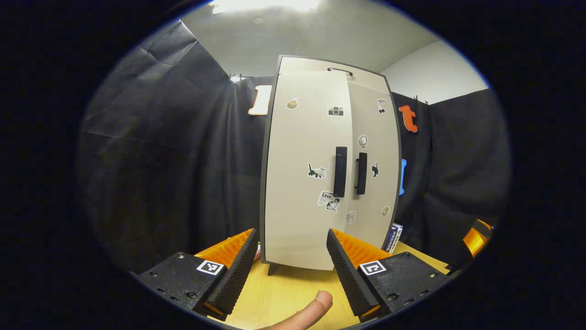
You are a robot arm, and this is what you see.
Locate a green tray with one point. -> This photo doesn't show any green tray.
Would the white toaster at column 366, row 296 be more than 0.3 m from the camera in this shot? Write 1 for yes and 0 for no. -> The camera can't see the white toaster from here.
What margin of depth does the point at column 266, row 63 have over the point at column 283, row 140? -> 0.752 m
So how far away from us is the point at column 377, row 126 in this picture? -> 0.225 m
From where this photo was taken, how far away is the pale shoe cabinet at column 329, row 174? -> 0.178 m
